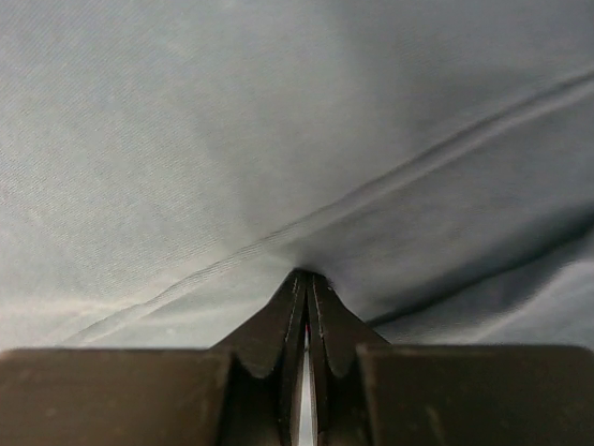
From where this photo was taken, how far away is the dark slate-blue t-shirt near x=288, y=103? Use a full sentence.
As far as I can tell, the dark slate-blue t-shirt near x=288, y=103 is 4.1 inches from the camera.
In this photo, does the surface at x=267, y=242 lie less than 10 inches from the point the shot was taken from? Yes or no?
yes
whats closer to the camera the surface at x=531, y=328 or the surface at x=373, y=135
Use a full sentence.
Of the surface at x=531, y=328 and the surface at x=373, y=135, the camera is closer to the surface at x=373, y=135.
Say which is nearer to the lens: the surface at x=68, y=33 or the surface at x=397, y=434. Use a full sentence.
Weighing the surface at x=68, y=33 against the surface at x=397, y=434 for camera distance, the nearer is the surface at x=397, y=434.
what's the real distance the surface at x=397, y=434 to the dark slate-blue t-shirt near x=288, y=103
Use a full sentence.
As the crow flies, the surface at x=397, y=434 to the dark slate-blue t-shirt near x=288, y=103 is 3.4 inches.
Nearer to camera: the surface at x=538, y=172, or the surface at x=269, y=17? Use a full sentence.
Of the surface at x=538, y=172 and the surface at x=269, y=17, the one in front from the camera's view is the surface at x=269, y=17.
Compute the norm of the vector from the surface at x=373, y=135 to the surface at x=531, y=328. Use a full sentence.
The actual distance between the surface at x=373, y=135 and the surface at x=531, y=328 is close to 3.9 inches.
